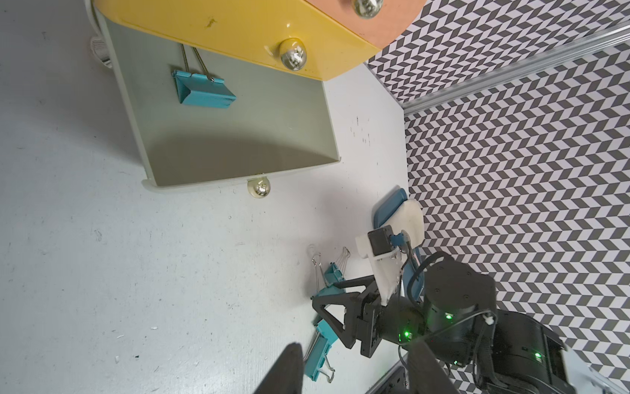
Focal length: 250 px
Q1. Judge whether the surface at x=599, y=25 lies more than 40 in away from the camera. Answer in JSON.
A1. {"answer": false}

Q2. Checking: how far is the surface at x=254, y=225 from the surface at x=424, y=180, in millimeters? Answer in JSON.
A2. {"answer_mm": 688}

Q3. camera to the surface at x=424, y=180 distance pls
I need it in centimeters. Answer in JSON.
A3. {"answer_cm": 84.3}

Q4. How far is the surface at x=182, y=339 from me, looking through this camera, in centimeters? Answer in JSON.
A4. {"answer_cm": 25.9}

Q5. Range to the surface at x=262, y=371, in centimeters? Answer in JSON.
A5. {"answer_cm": 32.0}

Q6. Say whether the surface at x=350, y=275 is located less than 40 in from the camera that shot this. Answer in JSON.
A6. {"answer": true}

